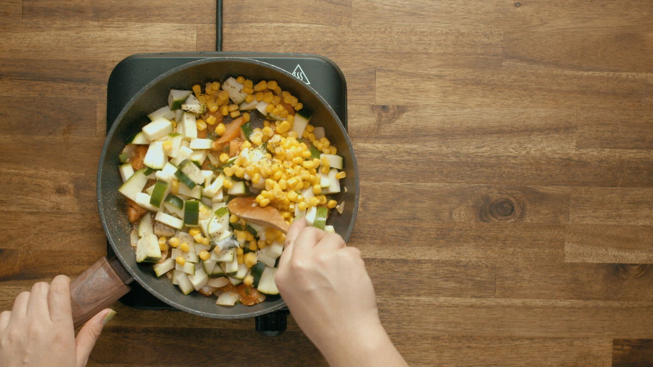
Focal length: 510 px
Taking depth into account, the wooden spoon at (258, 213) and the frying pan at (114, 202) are 16 centimeters apart.
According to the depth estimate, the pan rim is 53 centimeters from the camera.
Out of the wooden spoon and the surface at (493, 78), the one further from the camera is the surface at (493, 78).
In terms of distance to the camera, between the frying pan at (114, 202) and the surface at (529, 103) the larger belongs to the surface at (529, 103).
